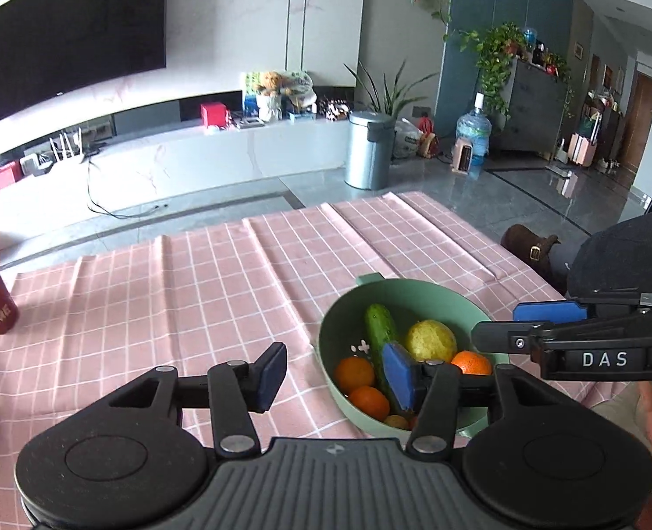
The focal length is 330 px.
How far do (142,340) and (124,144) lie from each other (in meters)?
1.55

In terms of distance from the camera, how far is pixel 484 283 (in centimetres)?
49.3

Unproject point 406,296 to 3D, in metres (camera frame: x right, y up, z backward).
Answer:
(0.095, -0.037, -0.376)

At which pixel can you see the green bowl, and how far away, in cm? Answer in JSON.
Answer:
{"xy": [421, 291], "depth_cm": 37.2}

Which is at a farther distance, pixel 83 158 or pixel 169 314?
pixel 83 158

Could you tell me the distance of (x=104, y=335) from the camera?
368mm

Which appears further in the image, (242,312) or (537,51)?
(537,51)

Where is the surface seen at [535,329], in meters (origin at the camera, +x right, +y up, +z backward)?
(0.107, -0.033, -0.141)

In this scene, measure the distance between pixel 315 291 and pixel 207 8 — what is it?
1.72 meters

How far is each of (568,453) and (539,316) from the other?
17.6cm

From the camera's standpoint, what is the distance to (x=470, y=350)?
34.2 centimetres

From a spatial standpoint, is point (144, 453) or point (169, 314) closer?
point (144, 453)

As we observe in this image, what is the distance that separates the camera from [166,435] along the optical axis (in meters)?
0.06

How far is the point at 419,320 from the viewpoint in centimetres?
38.3

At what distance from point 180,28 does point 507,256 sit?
180.3 cm

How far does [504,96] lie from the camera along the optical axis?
2.17 m

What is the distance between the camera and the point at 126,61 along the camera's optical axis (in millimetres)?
1158

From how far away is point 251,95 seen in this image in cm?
166.1

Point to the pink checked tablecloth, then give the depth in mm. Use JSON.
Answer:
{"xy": [157, 294], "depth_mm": 440}
